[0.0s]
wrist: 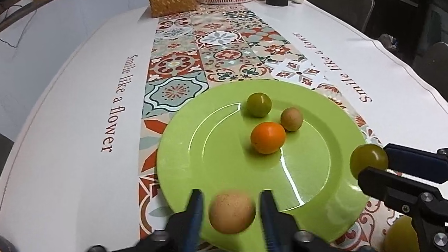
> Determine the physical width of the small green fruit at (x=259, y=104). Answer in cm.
3.0
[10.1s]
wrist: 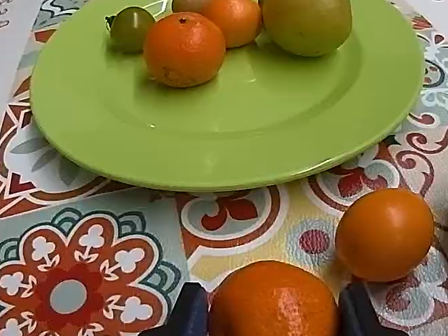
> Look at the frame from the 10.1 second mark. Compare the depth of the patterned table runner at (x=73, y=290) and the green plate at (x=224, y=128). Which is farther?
green plate
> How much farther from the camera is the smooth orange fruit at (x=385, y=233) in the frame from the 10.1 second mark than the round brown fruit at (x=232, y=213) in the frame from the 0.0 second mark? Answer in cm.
2.7
